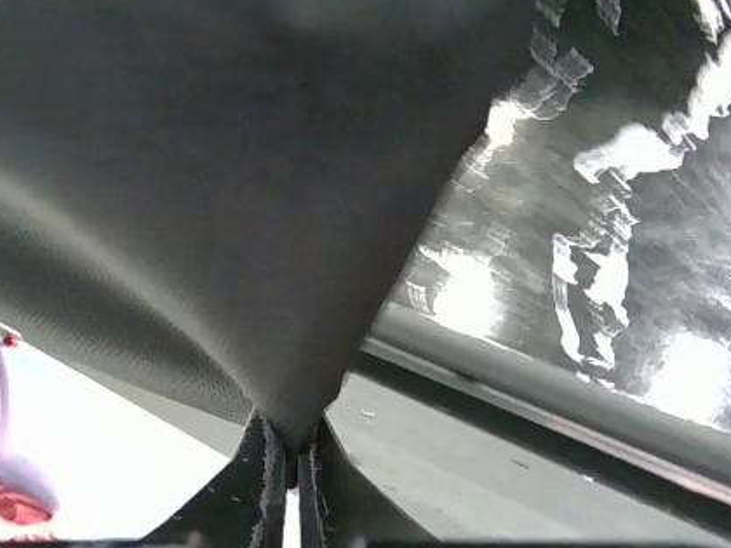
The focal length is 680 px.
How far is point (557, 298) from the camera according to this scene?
0.21 m

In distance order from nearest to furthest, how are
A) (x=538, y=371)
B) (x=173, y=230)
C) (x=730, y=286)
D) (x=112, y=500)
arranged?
(x=173, y=230)
(x=730, y=286)
(x=538, y=371)
(x=112, y=500)

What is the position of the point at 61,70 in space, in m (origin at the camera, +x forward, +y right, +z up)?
(0.177, -0.080, 0.054)

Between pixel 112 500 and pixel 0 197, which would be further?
pixel 112 500

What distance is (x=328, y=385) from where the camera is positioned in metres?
0.13

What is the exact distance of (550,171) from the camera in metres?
0.19

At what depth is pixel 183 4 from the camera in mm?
180

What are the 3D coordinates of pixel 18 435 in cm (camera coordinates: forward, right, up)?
(62.8, -34.0, -15.8)

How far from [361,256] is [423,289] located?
0.10m

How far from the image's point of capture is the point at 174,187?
157 mm

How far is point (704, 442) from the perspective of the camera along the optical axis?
213 mm

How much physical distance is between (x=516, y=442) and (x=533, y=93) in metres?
0.13

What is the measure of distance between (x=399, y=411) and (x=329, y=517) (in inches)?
7.81

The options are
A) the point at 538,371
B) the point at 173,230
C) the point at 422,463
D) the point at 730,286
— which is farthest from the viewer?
the point at 422,463

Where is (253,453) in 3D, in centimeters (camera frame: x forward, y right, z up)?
(11.0, -1.9, -3.0)

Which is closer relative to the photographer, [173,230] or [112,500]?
[173,230]

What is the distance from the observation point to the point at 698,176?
0.17 m

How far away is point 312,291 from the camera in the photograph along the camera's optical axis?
14.0 cm

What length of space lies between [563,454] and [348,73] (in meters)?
0.16

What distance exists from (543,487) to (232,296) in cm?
16.9

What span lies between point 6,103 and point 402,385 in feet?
0.56

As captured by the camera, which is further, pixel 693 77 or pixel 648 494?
pixel 648 494

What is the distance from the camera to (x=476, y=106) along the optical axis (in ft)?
0.58
